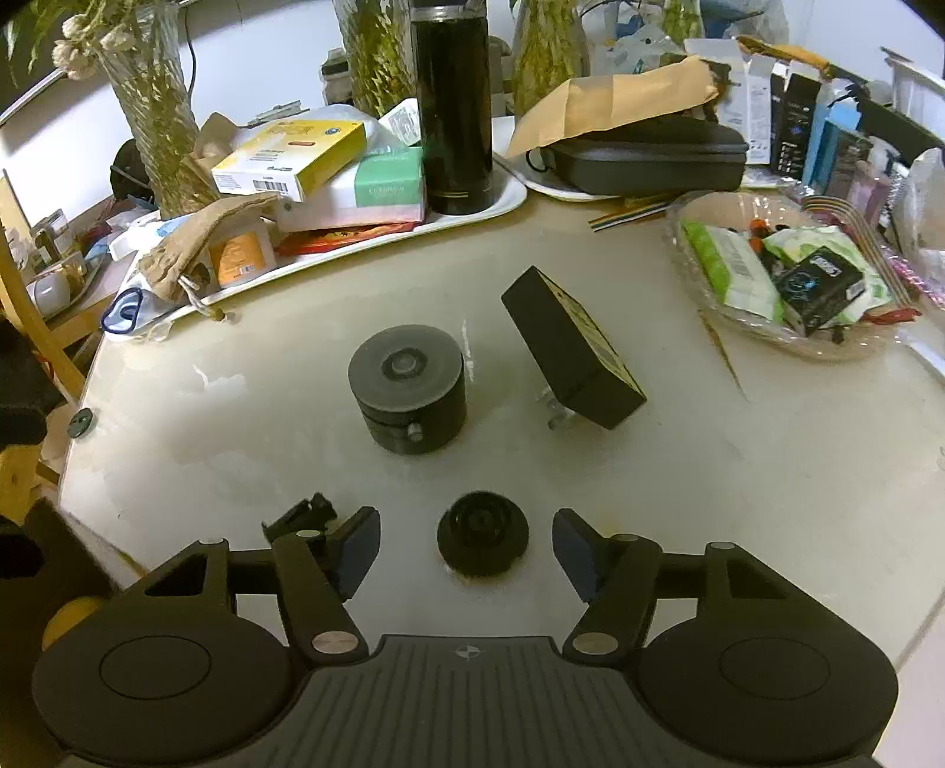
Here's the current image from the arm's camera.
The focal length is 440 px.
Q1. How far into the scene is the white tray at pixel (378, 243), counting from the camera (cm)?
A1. 33.9

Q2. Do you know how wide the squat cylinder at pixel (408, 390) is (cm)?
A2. 5.5

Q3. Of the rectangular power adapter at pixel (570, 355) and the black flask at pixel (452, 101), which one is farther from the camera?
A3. black flask

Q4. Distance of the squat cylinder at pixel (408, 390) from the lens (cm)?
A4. 21.1

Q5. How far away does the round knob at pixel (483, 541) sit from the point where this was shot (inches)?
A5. 7.2

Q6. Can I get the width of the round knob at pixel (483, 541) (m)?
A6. 0.040

